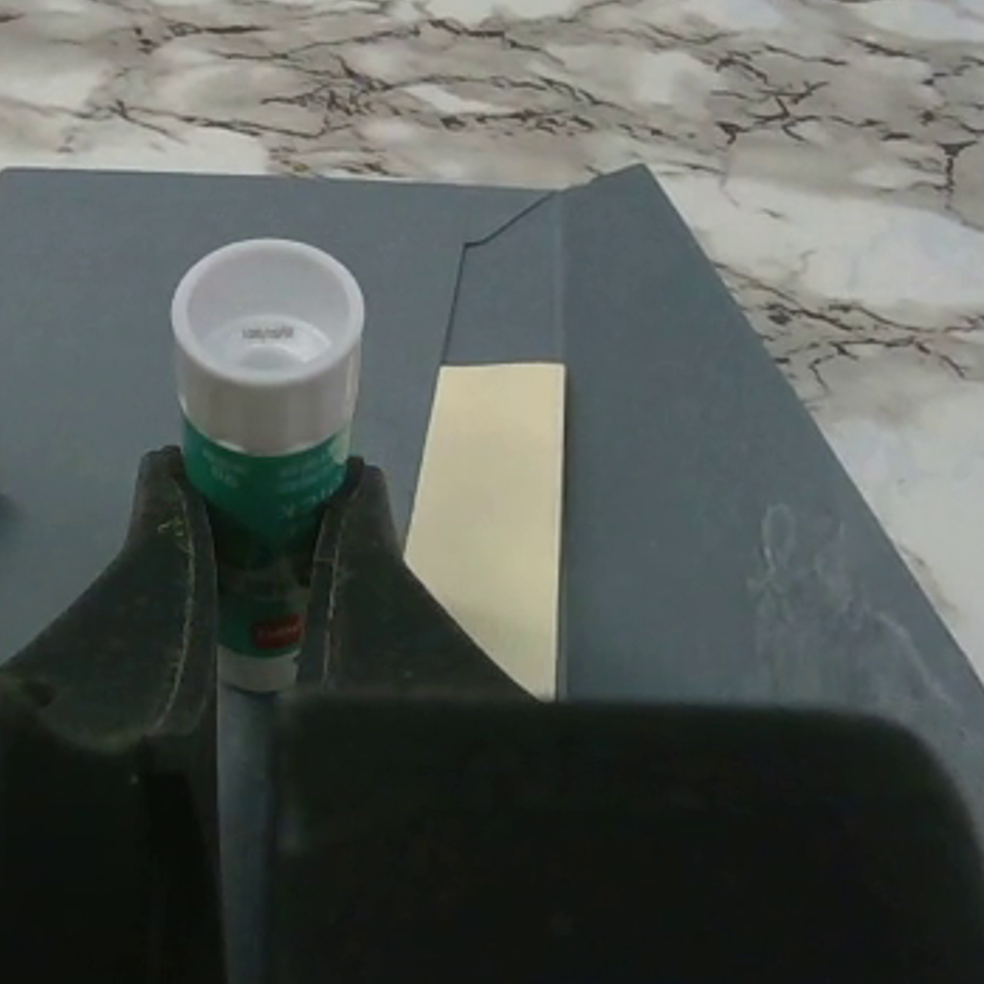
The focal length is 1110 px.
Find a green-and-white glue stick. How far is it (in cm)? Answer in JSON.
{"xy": [269, 314], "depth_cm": 11.0}
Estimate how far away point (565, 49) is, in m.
0.231
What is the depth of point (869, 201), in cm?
20.6
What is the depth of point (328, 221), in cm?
21.1
